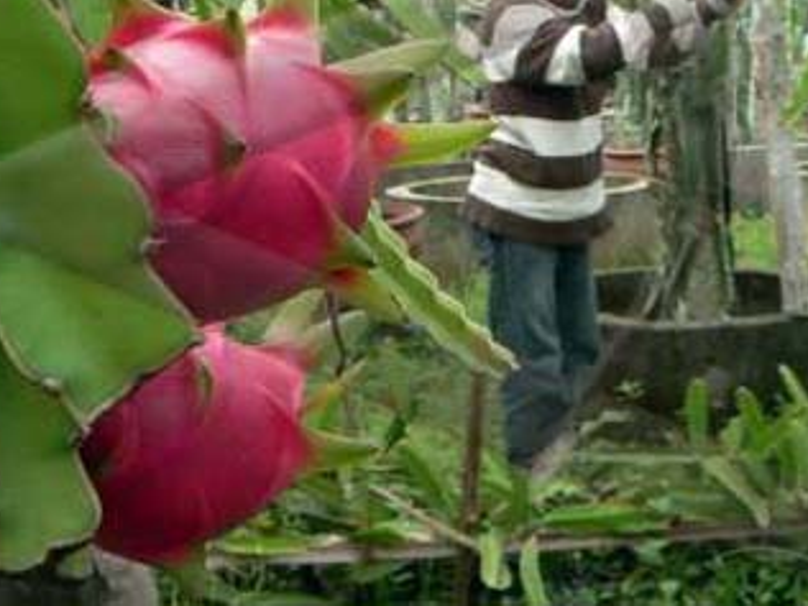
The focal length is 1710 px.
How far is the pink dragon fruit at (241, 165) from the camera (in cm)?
24.1
